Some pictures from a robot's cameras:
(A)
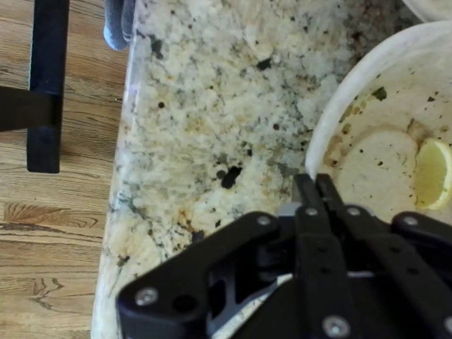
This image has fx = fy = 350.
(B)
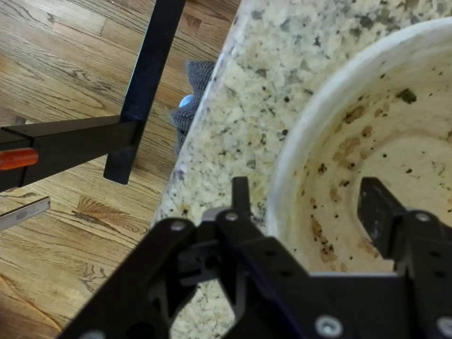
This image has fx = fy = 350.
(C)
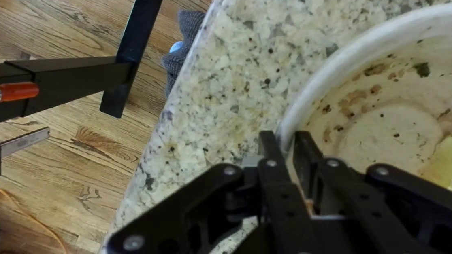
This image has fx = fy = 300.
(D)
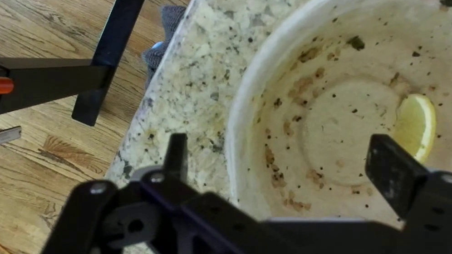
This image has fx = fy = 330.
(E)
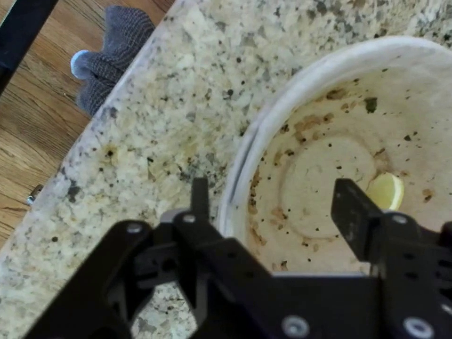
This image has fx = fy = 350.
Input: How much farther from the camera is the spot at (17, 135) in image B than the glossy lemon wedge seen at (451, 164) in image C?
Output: 30 centimetres
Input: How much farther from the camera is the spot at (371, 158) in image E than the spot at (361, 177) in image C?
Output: 14 centimetres
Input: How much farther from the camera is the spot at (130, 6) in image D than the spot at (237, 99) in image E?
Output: 82 centimetres
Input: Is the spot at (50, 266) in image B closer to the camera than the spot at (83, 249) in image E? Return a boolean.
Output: false
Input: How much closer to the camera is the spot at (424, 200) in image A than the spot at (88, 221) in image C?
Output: 107 centimetres
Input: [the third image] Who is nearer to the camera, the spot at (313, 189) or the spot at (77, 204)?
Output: the spot at (313, 189)
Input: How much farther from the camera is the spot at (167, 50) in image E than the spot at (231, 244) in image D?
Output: 14 centimetres
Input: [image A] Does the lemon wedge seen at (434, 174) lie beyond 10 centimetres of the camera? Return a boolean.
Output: true
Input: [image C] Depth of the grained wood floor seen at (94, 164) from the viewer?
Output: 125 centimetres
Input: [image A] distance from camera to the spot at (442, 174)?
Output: 23 centimetres
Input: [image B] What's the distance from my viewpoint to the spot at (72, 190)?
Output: 125 centimetres
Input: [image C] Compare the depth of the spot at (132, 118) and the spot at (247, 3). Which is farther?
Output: the spot at (132, 118)
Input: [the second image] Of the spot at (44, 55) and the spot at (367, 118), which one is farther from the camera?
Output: the spot at (44, 55)
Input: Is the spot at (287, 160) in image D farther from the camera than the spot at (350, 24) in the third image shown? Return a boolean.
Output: true
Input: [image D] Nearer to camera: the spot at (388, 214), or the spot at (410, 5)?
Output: the spot at (410, 5)
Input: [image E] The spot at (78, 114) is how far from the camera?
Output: 109 centimetres
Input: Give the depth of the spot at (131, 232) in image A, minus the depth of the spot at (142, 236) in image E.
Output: 12 centimetres
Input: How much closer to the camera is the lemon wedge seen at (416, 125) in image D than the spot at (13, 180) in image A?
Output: 85 centimetres
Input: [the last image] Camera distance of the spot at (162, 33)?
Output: 22 centimetres
